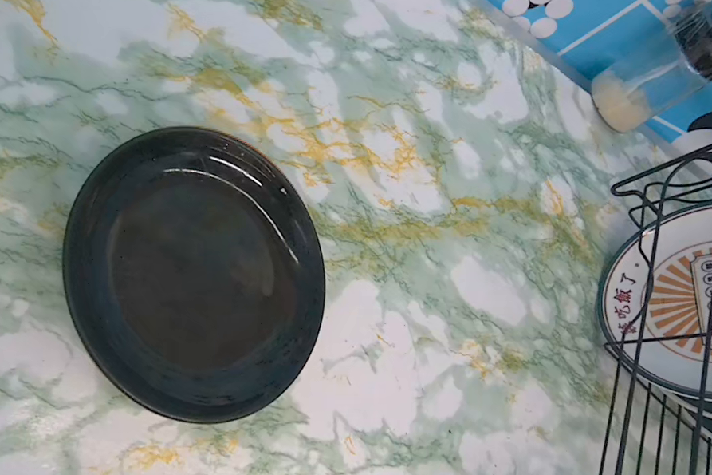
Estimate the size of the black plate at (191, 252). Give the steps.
Physical size ~ 15.0 cm
Opposite edges: (167, 129), (220, 421)
Apparent size = sqrt((220 - 167)**2 + (421 - 129)**2) = 297 px
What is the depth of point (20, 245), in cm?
28.3
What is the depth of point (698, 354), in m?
0.449
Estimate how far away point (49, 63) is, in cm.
30.4
